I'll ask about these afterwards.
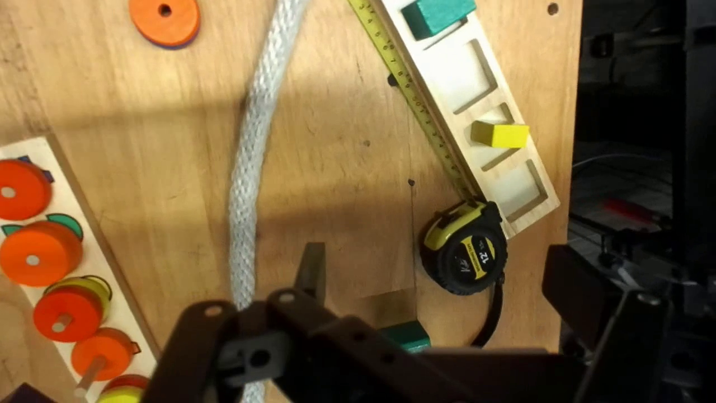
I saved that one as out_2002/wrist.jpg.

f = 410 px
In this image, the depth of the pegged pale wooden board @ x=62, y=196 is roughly twenty-five centimetres.
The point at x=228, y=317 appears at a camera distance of ten centimetres.
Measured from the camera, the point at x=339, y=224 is thirty centimetres away.
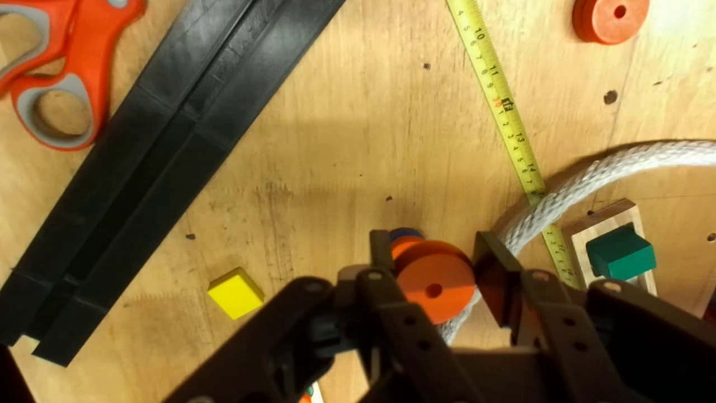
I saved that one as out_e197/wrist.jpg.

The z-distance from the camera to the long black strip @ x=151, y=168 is twenty-six centimetres.
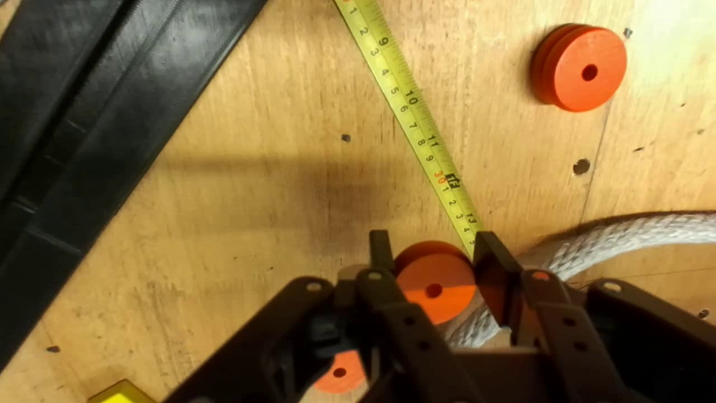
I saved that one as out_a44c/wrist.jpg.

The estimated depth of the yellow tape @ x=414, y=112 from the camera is twenty centimetres.
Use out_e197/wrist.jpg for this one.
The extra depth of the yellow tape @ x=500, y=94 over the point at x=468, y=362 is eighteen centimetres.
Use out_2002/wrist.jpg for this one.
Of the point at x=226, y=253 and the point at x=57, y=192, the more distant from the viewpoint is the point at x=226, y=253.
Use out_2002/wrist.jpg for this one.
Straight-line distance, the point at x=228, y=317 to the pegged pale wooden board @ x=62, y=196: twenty-one centimetres.
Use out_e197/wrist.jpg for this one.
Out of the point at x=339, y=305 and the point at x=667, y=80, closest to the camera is the point at x=339, y=305.
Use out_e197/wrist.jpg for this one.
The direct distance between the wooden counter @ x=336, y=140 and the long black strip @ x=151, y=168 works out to twelve centimetres.
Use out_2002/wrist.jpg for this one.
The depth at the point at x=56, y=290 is twenty-five centimetres.
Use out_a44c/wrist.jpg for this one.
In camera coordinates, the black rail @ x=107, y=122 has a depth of seventeen centimetres.
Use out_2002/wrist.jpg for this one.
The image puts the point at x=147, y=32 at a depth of twenty-three centimetres.
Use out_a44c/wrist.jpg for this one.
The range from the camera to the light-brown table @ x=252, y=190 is twenty centimetres.
